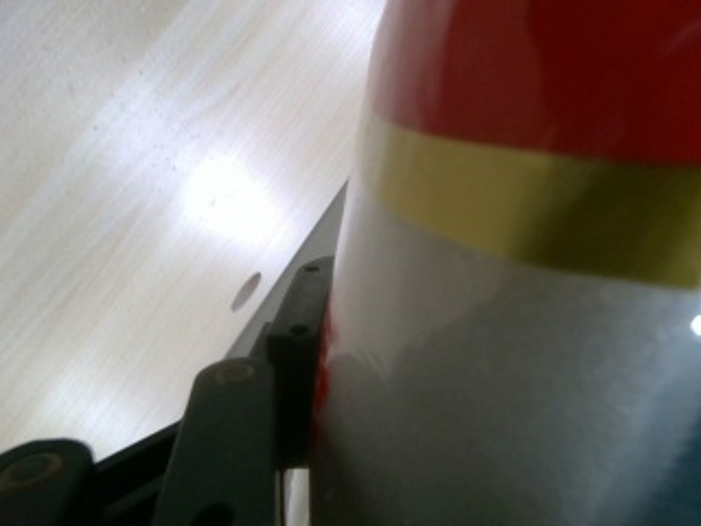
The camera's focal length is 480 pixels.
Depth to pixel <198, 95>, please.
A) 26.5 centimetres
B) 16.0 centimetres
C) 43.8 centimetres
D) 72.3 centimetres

A) 26.5 centimetres

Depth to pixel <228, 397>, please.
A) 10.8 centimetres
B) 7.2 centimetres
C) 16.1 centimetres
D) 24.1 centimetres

B) 7.2 centimetres

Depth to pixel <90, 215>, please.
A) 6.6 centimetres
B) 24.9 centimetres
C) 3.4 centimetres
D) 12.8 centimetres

B) 24.9 centimetres

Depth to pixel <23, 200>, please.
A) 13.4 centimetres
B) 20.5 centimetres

B) 20.5 centimetres

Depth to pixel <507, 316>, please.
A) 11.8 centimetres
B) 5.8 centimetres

B) 5.8 centimetres

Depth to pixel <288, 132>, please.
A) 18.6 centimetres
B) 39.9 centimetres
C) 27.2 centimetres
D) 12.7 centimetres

B) 39.9 centimetres

